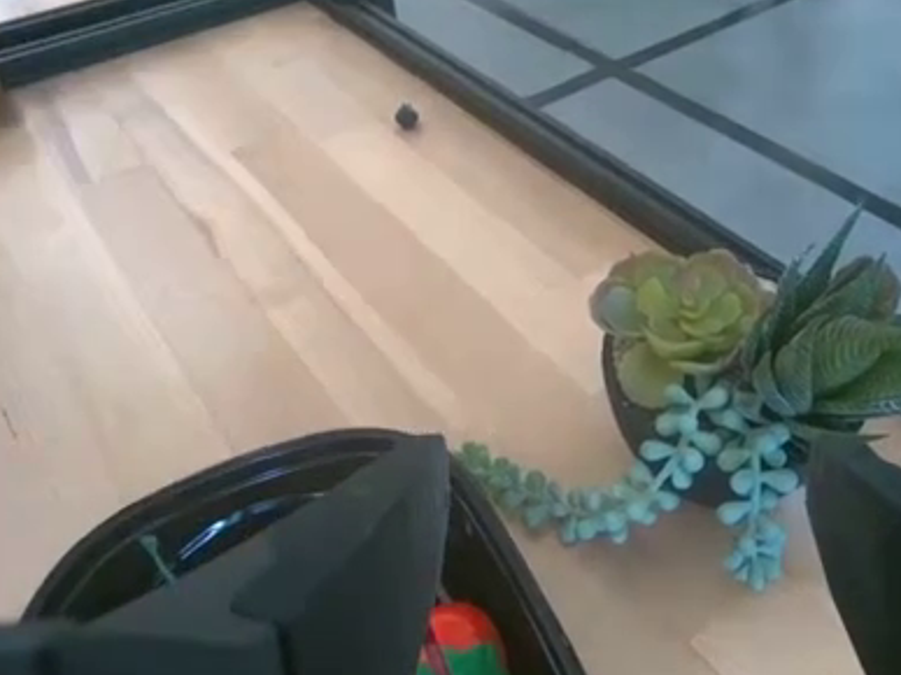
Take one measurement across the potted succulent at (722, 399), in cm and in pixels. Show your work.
Actual span ≈ 15.4 cm
Endpoints: (559, 533), (888, 266)
Span in pixels = √((888 − 559)² + (533 − 266)²) = 424 px
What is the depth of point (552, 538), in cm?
29.9
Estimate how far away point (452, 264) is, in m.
0.413
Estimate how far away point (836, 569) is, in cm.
9.7
